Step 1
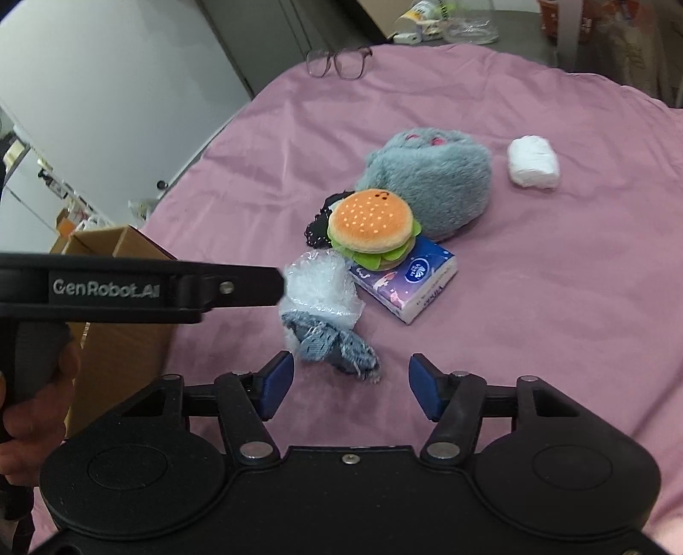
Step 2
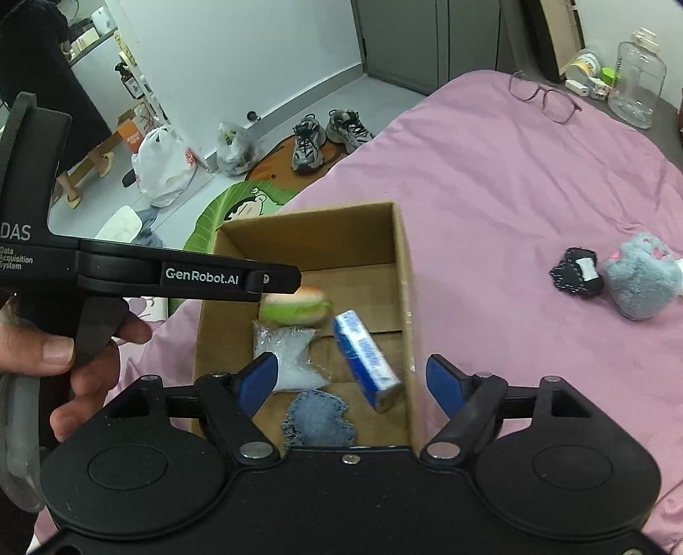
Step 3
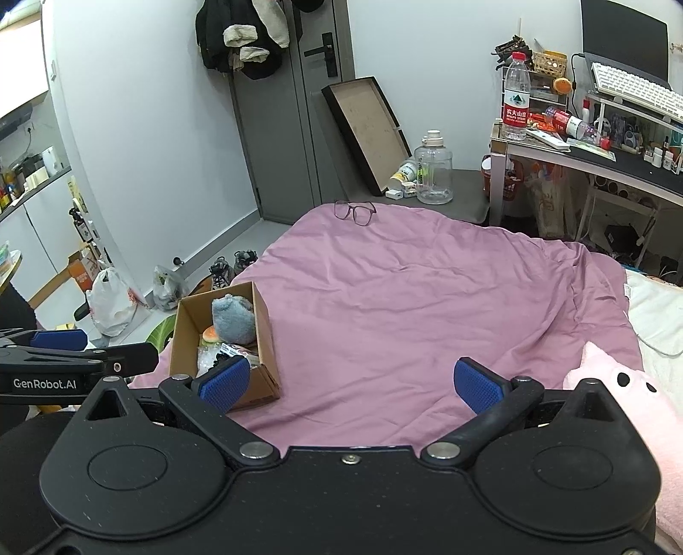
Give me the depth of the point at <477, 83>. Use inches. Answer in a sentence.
That's 37.0 in.
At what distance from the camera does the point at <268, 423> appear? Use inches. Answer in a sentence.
The depth is 17.1 in.
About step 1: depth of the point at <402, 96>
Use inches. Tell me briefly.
Maybe 13.3 in.
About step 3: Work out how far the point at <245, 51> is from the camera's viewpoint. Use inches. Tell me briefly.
Looks like 41.1 in.
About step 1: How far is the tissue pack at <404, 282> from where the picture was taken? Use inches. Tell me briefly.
Estimated at 7.8 in.
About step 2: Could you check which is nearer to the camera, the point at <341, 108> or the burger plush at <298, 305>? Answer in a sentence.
The burger plush at <298, 305> is nearer.
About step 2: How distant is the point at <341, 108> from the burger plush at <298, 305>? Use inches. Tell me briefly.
50.9 in or so.
